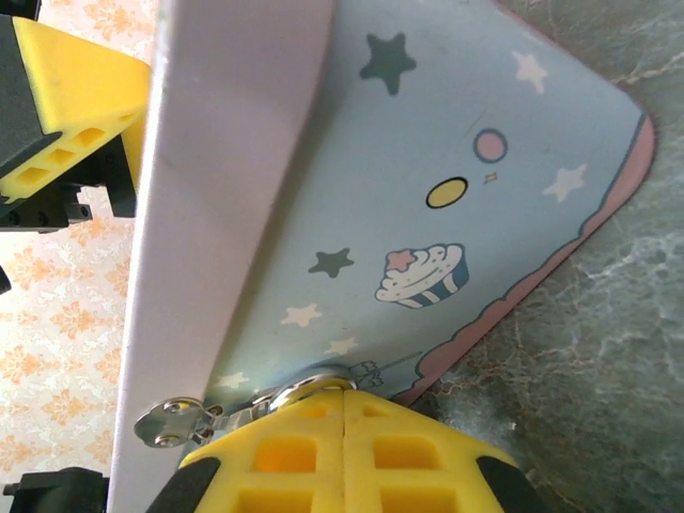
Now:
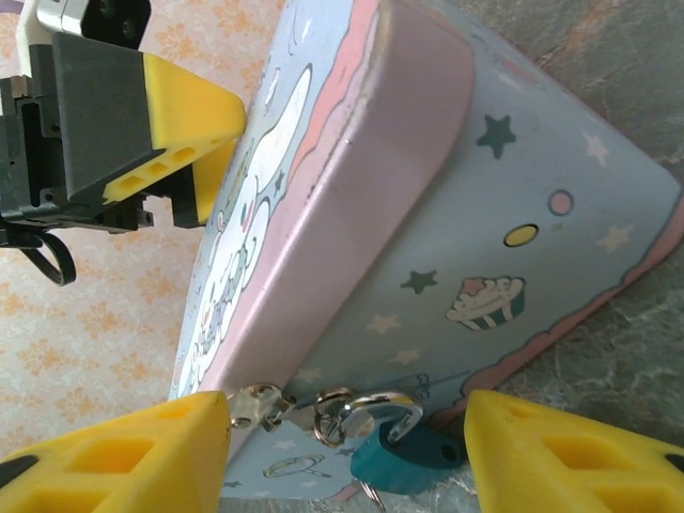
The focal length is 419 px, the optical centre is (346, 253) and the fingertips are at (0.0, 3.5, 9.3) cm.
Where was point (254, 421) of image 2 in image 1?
[183, 436]
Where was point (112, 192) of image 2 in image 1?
[13, 189]
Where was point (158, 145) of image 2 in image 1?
[50, 129]
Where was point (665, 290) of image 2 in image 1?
[629, 238]
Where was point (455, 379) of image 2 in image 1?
[407, 362]
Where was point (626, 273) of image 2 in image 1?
[584, 222]
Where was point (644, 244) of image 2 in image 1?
[602, 186]
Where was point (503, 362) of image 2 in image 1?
[458, 337]
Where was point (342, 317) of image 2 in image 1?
[249, 319]
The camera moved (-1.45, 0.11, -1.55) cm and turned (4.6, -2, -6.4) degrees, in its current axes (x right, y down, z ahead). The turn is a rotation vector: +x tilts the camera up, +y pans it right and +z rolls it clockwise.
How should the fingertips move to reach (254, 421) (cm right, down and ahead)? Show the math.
In image 1: (183, 436)
Lens distortion: small
Without the rotation = (183, 436) rotated by (-4.6, 2, 6.4) degrees = (172, 455)
Parallax in x = 172 − 254 = -82 px
Pixels from centre = 172 − 346 = -174 px
Depth = (focal length × move right − pixels from centre × move ahead) / parallax = (419 × (-1.45) − (-174) × (-1.55)) / (-82) = (-607.55 − 269.7) / (-82) = -877.25 / (-82) = 10.7 cm
Right of the camera = (x − centre x) × depth / focal length = (254 − 346) × 10.7 / 419 = -2.3 cm
Down from the camera = (y − centre y) × depth / focal length = (421 − 253) × 10.7 / 419 = 4.3 cm
From the fingertips = (right, down, depth) − fingertips = (-2.3, 4.3, 10.7) − (0.0, 3.5, 9.3) = (-2.3, 0.8, 1.4) cm
Between the fingers? maybe
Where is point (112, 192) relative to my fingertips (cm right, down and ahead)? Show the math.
In image 1: (13, 189)
Lens distortion: small
Without the rotation = (13, 189) rotated by (-4.6, 2, 6.4) degrees = (47, 190)
Parallax in x = 47 − 112 = -65 px
Pixels from centre = 47 − 346 = -299 px
Depth = (focal length × move right − pixels from centre × move ahead) / parallax = (419 × (-1.45) − (-299) × (-1.55)) / (-65) = (-607.55 − 463.45) / (-65) = -1071 / (-65) = 16.5 cm
Right of the camera = (x − centre x) × depth / focal length = (112 − 346) × 16.5 / 419 = -9.2 cm
Down from the camera = (y − centre y) × depth / focal length = (192 − 253) × 16.5 / 419 = -2.4 cm
From the fingertips = (right, down, depth) − fingertips = (-9.2, -2.4, 16.5) − (0.0, 3.5, 9.3) = (-9.2, -5.9, 7.2) cm
Between the fingers? no
